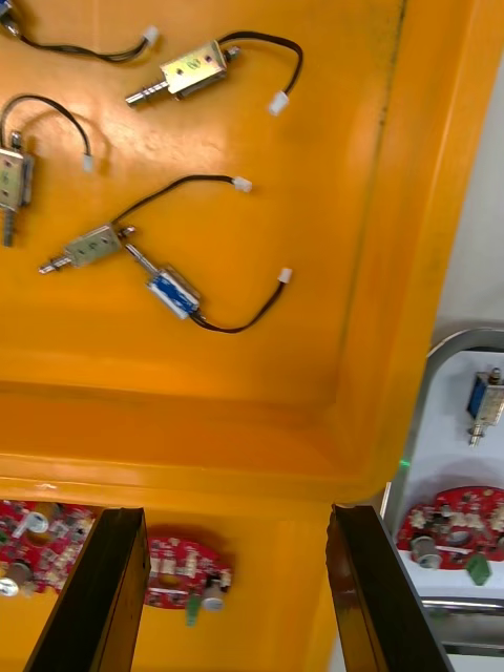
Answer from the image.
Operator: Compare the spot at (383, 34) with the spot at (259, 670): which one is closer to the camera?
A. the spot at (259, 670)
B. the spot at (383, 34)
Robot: B. the spot at (383, 34)
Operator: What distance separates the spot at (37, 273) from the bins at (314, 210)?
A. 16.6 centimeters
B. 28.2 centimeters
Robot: A. 16.6 centimeters
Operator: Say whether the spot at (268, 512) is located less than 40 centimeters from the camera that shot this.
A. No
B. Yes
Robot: B. Yes
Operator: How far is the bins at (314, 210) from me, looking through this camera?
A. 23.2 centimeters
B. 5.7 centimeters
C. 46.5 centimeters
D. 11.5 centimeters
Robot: A. 23.2 centimeters
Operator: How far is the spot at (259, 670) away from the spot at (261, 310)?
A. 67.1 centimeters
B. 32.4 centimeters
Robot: B. 32.4 centimeters
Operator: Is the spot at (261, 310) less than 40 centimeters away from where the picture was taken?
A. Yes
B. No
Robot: A. Yes
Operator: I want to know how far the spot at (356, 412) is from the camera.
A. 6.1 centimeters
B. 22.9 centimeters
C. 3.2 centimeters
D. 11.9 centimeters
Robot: B. 22.9 centimeters
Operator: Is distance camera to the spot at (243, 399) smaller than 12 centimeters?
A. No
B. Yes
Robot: A. No
